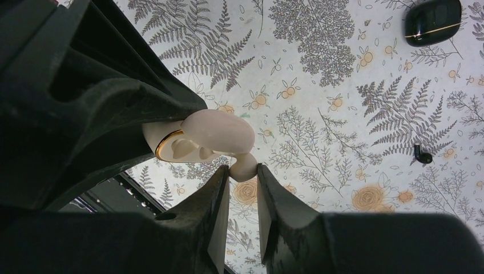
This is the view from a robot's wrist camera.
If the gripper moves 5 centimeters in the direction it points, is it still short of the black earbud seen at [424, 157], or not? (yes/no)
Yes.

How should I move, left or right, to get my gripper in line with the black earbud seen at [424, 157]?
Right.

